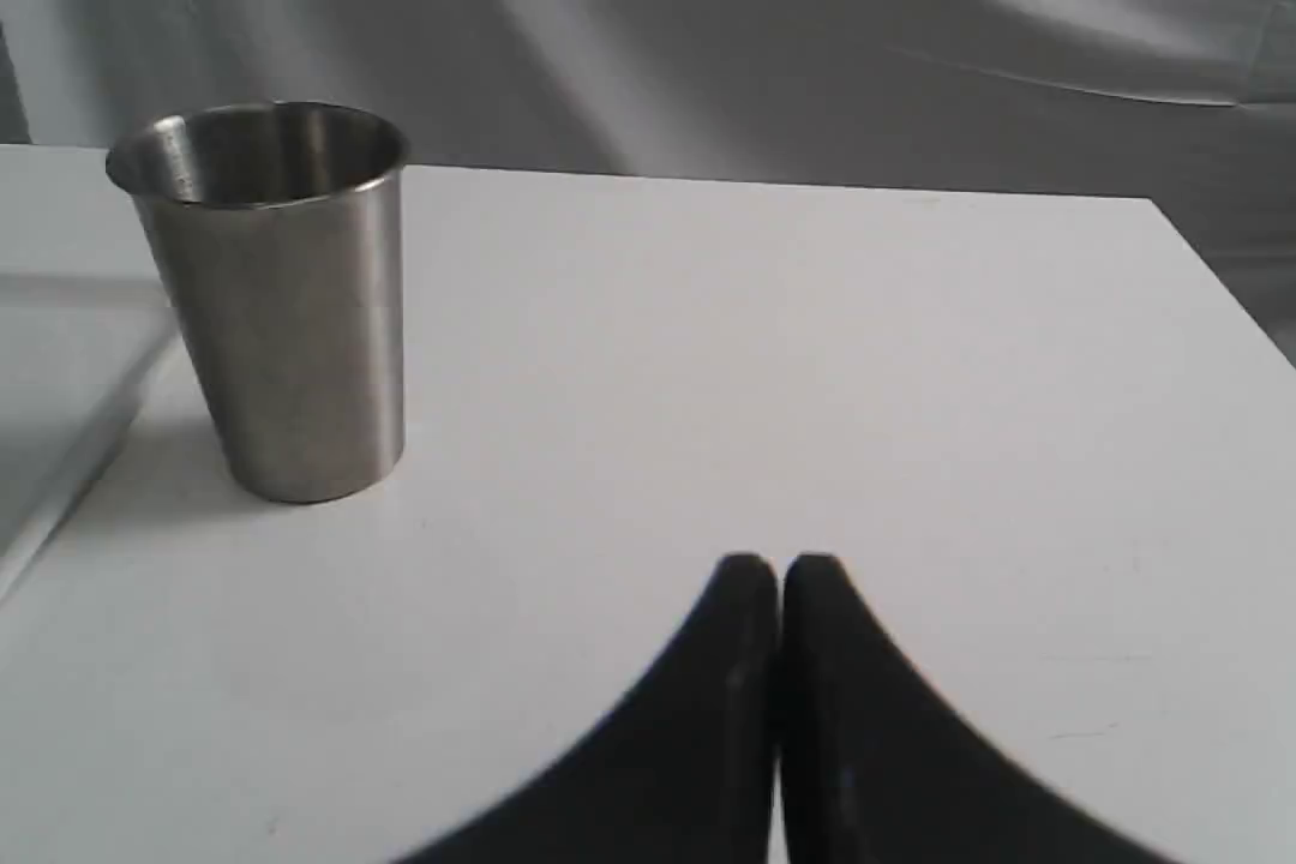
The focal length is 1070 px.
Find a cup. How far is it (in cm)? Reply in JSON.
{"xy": [277, 299], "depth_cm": 33.0}
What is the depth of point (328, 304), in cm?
34.0
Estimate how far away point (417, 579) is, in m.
0.358
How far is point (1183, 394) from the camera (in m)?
0.514
